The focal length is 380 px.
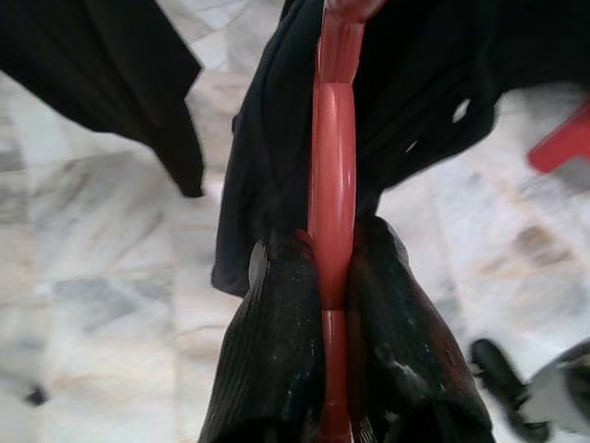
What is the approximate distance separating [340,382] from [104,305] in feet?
2.720

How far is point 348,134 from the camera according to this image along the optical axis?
88 mm

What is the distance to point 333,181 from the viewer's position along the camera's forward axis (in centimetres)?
8.4

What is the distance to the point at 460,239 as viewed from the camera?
812 mm

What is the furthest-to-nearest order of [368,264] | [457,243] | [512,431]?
[457,243] → [512,431] → [368,264]

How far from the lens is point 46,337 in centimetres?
76.7

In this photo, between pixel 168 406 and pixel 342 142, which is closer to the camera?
pixel 342 142

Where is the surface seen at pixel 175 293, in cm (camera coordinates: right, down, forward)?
(-24.9, 15.0, 78.2)

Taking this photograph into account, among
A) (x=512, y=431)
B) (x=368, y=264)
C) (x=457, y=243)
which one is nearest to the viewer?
(x=368, y=264)

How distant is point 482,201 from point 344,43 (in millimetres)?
873

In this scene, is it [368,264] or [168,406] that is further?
[168,406]

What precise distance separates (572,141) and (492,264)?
0.315m

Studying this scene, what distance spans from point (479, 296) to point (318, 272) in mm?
800

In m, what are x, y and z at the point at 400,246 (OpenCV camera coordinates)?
(0.022, 0.005, 0.079)

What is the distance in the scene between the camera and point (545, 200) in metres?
0.859

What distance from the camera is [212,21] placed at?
1063 millimetres

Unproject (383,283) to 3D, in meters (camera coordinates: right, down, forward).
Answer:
(0.015, 0.011, 0.065)

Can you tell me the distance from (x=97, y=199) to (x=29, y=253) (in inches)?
7.17

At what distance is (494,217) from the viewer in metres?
0.836

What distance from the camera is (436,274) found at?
780 mm

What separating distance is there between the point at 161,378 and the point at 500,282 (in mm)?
710

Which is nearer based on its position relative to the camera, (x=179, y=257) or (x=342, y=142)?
(x=342, y=142)

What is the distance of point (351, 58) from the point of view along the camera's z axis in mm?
86
